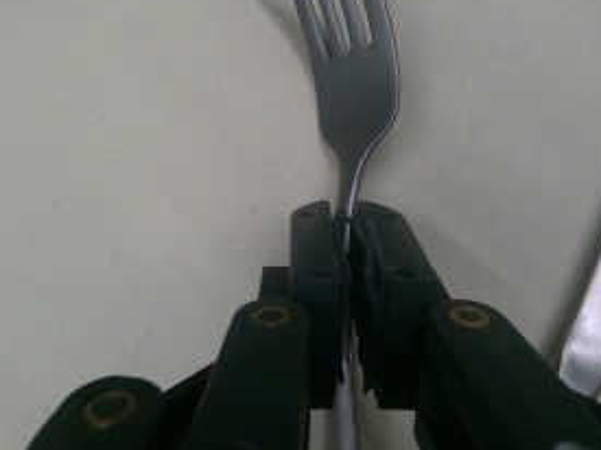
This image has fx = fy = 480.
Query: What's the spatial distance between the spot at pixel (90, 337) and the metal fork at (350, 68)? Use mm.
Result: About 91 millimetres, straight-line.
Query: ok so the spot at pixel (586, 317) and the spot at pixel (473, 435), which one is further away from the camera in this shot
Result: The more distant is the spot at pixel (586, 317).
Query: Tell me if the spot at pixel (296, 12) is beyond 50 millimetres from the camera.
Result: Yep
